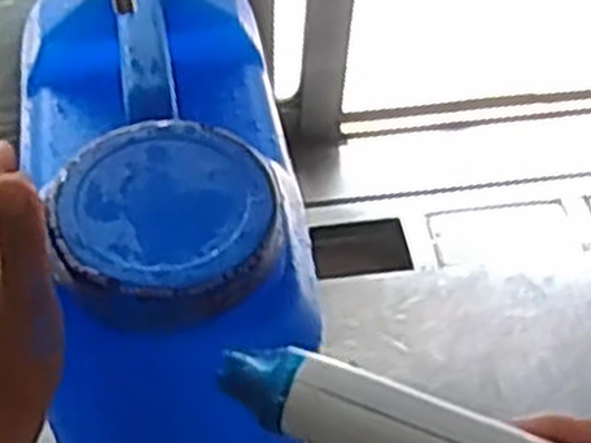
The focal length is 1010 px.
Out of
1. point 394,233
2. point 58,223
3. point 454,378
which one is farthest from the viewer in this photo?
point 394,233

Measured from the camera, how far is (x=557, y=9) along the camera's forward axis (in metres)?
1.448

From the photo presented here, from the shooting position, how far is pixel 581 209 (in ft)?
3.441

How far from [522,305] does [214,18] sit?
0.459m

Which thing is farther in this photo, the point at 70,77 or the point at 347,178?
the point at 347,178

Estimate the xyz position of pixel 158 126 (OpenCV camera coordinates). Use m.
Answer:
(-0.076, -0.053, 0.560)

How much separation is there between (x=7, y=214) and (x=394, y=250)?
0.618m

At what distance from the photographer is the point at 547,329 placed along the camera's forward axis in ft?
3.133

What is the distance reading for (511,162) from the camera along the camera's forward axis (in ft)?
3.591

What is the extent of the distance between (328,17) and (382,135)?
0.190 meters

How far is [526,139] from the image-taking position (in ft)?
3.651

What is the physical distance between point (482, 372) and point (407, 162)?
0.876 feet

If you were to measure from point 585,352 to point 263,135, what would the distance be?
0.435 meters

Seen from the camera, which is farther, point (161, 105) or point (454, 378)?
point (454, 378)

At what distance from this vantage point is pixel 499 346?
943 mm

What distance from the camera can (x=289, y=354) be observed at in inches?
19.03

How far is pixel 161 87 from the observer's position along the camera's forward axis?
1.932 ft

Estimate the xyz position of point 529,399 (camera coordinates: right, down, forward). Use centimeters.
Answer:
(21.1, 16.1, 91.9)

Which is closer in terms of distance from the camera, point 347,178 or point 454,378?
point 454,378

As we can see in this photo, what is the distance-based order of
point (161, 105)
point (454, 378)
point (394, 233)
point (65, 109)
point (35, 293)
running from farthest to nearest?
1. point (394, 233)
2. point (454, 378)
3. point (65, 109)
4. point (161, 105)
5. point (35, 293)

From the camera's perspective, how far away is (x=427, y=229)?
1020 millimetres

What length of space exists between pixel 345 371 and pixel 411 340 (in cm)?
48.1

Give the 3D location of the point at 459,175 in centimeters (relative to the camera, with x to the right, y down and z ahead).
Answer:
(17.5, -4.9, 108.8)
